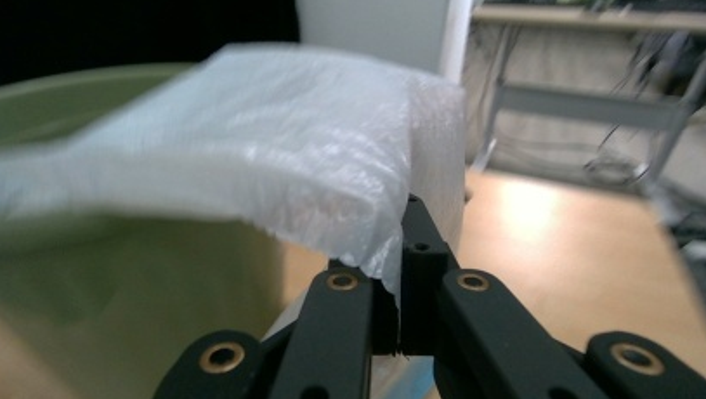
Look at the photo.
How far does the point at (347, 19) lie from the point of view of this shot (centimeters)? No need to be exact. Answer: 176 cm
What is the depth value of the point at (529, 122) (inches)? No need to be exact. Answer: 93 in
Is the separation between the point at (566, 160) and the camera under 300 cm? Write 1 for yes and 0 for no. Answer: 1
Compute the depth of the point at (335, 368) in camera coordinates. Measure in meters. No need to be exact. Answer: 0.05 m
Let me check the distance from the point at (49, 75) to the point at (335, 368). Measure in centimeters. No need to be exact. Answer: 141 cm
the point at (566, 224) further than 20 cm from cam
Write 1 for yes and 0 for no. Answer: 1
